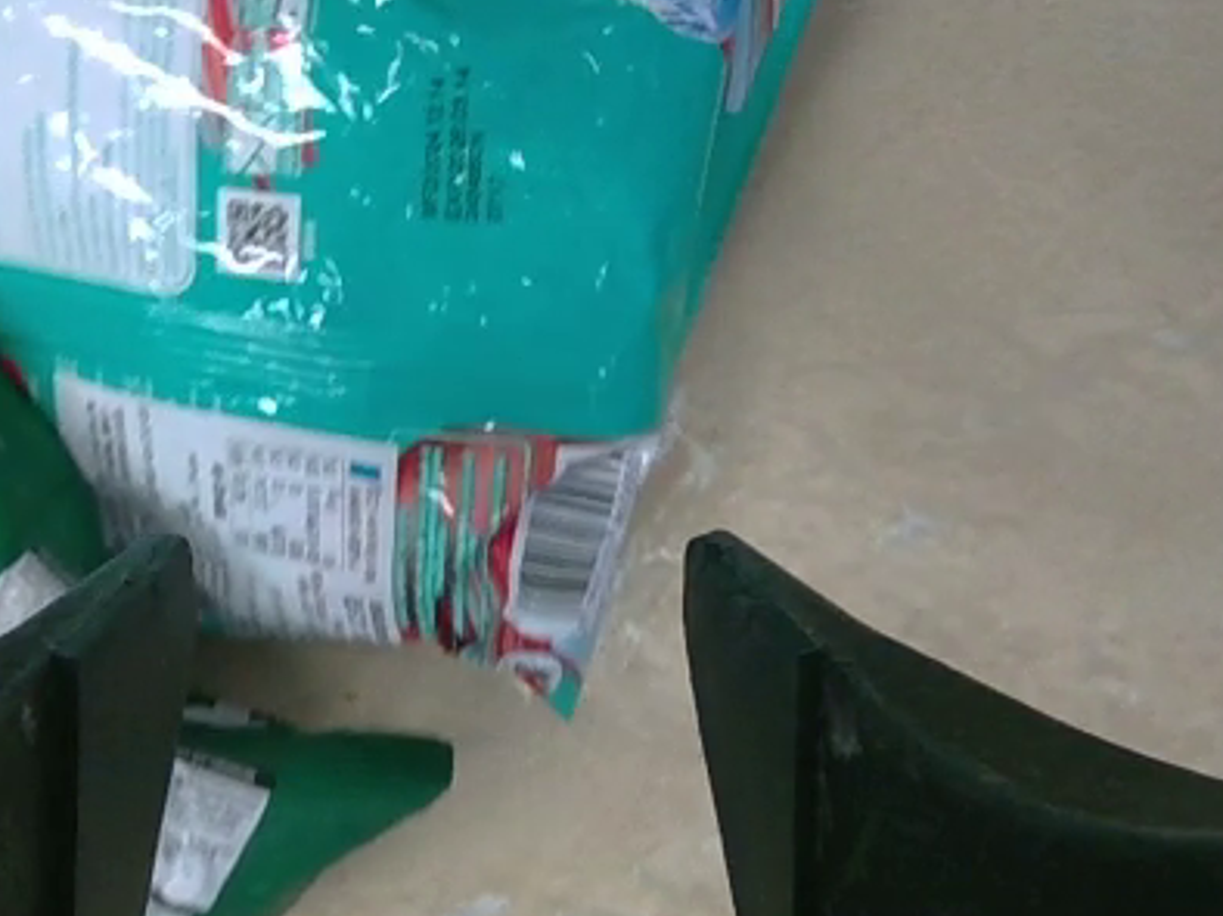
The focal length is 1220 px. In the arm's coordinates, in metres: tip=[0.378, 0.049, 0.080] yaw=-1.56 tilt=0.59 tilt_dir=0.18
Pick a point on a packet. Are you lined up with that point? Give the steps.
Packet: pixel (333, 194)
Going straight down, the gripper lands at: (462, 467)
Gap right in the picture ~ -0.018 m
Gap up in the picture ~ 0.040 m
Picture right, in the arm's axes = (cos(yaw), sin(yaw)) = (cos(-1.56), sin(-1.56)) = (0.011, -1.000)
Picture up, in the arm's axes = (-sin(yaw), cos(yaw)) = (1.000, 0.011)
Move = gap right * picture right + gap up * picture up = -0.018 * (0.011, -1.000) + 0.040 * (1.000, 0.011) = (0.040, 0.018) m
New position = tip + move = (0.378, 0.049) + (0.040, 0.018) = (0.418, 0.067) m
Distance to move = sqrt(0.040**2 + 0.018**2) = 0.044 m
Lined up (within 0.02 m)? 0.044 >= 0.02, so no
